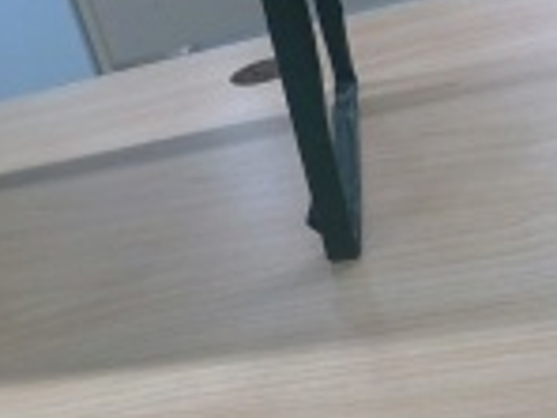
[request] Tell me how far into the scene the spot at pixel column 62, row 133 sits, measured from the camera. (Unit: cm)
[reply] Approx. 48.7 cm.
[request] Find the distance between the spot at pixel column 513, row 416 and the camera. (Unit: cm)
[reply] Approx. 20.0 cm.
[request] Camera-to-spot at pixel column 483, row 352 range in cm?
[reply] Approx. 22.3 cm.
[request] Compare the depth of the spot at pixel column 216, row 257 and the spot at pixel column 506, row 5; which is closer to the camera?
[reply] The spot at pixel column 216, row 257.
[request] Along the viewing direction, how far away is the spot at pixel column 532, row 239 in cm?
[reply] Approx. 26.5 cm.
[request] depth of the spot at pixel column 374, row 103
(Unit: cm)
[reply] Approx. 40.5 cm.
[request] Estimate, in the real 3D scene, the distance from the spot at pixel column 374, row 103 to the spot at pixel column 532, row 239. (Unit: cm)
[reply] Approx. 15.6 cm.
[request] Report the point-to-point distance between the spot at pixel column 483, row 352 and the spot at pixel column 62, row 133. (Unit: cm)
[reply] Approx. 33.3 cm.
